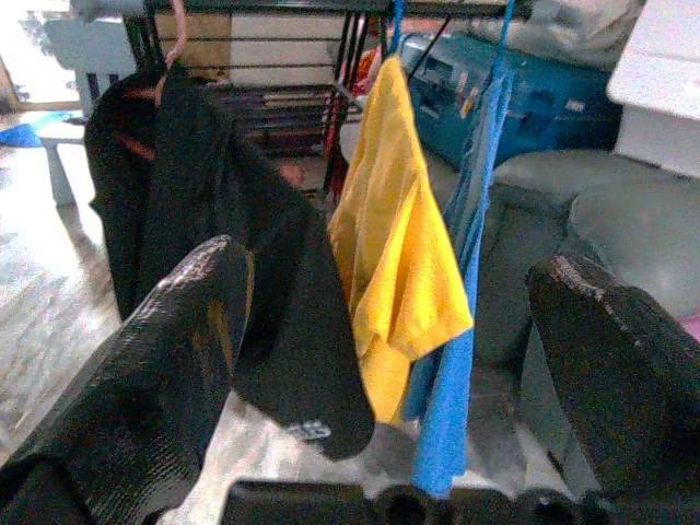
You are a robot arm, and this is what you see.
Prompt: Camera distance of the surface at (46, 359)?
Response: about 104.3 cm

Prompt: Which one is farther, camera-wise: the surface at (637, 375) or the surface at (241, 264)?
Response: the surface at (241, 264)

Prompt: From this vantage point, how far off is the surface at (387, 63)?
Response: about 46.1 cm

Prompt: From the viewpoint of this shot, is the surface at (538, 298) under 20 cm away? Answer yes or no.
Response: yes

Prompt: Does the surface at (189, 279) fall at a range of less than 4 cm from the camera? Answer yes or no.
Response: no

